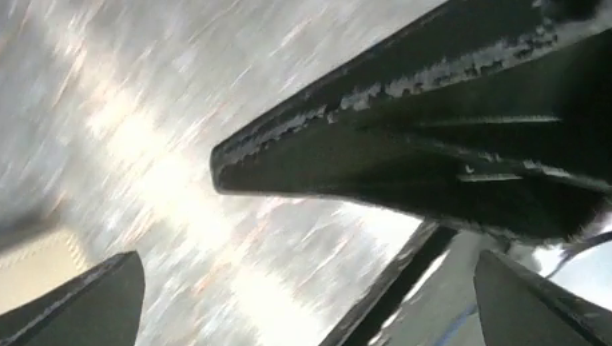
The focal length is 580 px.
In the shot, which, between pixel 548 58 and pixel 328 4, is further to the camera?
pixel 328 4

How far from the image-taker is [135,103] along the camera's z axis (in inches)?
10.03

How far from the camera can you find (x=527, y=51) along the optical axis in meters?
0.087

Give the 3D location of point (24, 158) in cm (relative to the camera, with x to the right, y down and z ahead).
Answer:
(-11.1, -0.6, 23.0)

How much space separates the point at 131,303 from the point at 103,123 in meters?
0.128

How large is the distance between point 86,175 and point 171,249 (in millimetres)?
55

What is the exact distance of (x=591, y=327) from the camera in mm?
92

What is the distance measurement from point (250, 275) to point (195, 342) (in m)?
0.044

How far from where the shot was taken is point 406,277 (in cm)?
39.0

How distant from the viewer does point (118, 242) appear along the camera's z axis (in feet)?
0.855

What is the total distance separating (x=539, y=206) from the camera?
0.422 ft

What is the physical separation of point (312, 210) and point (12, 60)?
0.169m

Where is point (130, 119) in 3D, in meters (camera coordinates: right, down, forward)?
(-0.077, -0.023, 0.254)

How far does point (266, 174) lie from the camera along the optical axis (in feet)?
0.403

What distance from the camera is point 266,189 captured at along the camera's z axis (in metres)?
0.127

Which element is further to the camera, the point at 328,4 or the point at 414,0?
the point at 414,0

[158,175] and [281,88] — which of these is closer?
[158,175]

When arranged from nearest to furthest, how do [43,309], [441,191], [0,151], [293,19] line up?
[43,309], [441,191], [0,151], [293,19]

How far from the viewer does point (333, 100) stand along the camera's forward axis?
0.108m

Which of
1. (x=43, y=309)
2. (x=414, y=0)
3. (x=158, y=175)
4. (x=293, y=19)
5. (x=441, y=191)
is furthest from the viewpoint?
(x=414, y=0)

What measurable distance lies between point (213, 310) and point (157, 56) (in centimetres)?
13.0

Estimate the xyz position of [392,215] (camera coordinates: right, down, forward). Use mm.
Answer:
(55, 28, 370)
